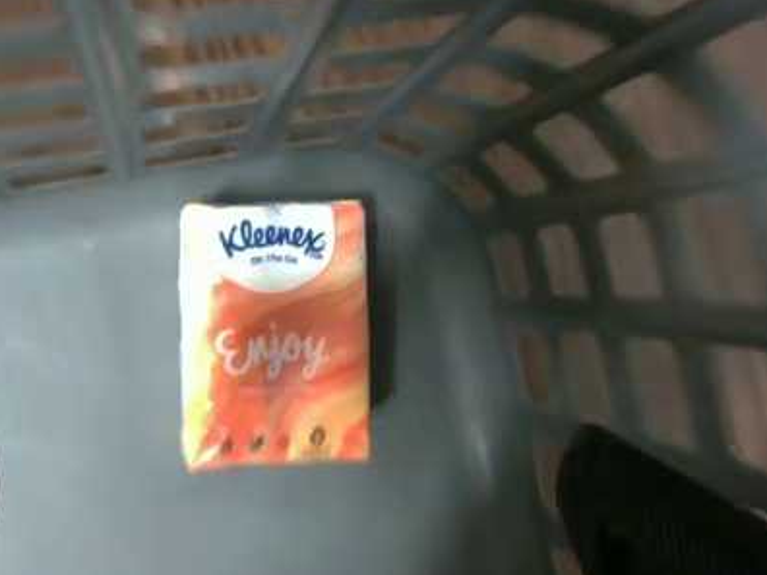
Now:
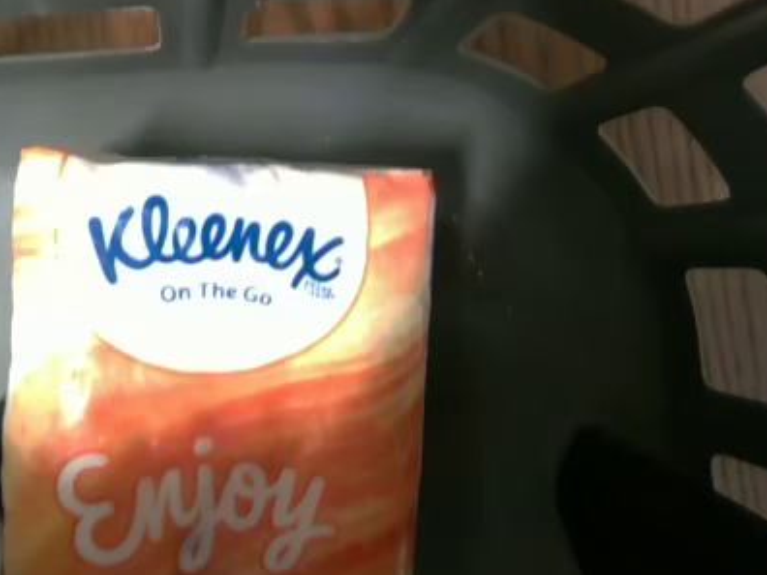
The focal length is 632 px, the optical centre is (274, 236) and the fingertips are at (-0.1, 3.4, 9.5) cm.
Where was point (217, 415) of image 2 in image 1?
[278, 311]
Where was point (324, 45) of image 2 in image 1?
[308, 146]
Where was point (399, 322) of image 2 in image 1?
[352, 267]
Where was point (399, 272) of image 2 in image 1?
[350, 245]
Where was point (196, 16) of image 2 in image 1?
[260, 134]
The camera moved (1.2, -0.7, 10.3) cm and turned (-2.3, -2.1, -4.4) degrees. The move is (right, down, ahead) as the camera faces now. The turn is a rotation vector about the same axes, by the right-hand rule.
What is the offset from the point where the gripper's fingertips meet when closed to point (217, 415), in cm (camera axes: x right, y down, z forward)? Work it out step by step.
Match in image 1: (278, 311)
Lens distortion: small
With the camera's turn undone = (278, 311) rotated by (2.3, 2.1, 4.4) degrees = (296, 286)
Shift in y = 286 - 415 = -129 px
Pixels from centre = 286 - 236 = 50 px
Depth = (focal length * move down - pixels from centre * move ahead) / shift = (632 * (-0.7) - 50 * 10.3) / (-129) = (-442.4 - 515) / (-129) = -957.4 / (-129) = 7.4 cm
Right of the camera = (x - centre x) * depth / focal length = (217 - 274) * 7.4 / 632 = -0.7 cm
Down from the camera = (y - centre y) * depth / focal length = (415 - 236) * 7.4 / 632 = 2.1 cm
Offset = (right, down, depth) - fingertips = (-0.7, 2.1, 7.4) - (-0.1, 3.4, 9.5) = (-0.6, -1.3, -2.1) cm
Would closing now pinch that exact spot? no
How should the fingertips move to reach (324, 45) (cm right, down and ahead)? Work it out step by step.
Match in image 1: (308, 146)
Lens distortion: small
With the camera's turn undone = (308, 146) rotated by (2.3, 2.1, 4.4) degrees = (339, 123)
Shift in y = 123 - 45 = 78 px
Pixels from centre = 123 - 236 = -113 px
Depth = (focal length * move down - pixels from centre * move ahead) / shift = (632 * (-0.7) - (-113) * 10.3) / 78 = (-442.4 - (-1163.9)) / 78 = 721.5 / 78 = 9.2 cm
Right of the camera = (x - centre x) * depth / focal length = (324 - 274) * 9.2 / 632 = 0.7 cm
Down from the camera = (y - centre y) * depth / focal length = (45 - 236) * 9.2 / 632 = -2.8 cm
Offset = (right, down, depth) - fingertips = (0.7, -2.8, 9.2) - (-0.1, 3.4, 9.5) = (0.8, -6.2, -0.3) cm
Would closing now pinch that exact spot? no
